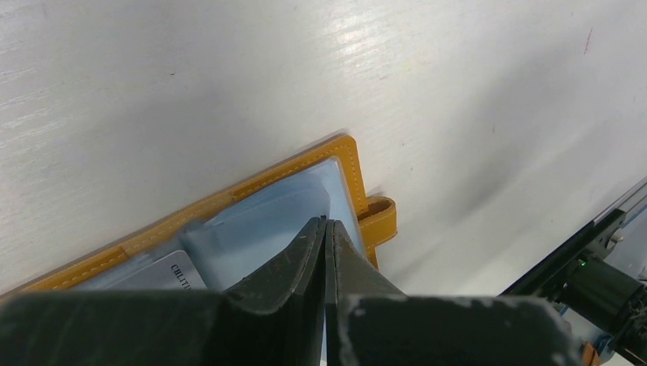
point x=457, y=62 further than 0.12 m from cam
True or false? true
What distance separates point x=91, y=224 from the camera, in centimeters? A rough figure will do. approximately 13 cm
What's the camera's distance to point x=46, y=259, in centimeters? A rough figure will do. approximately 13 cm
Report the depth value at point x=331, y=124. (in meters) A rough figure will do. approximately 0.17 m
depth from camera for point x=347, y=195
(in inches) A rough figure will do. approximately 7 in
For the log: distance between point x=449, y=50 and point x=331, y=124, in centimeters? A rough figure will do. approximately 7 cm
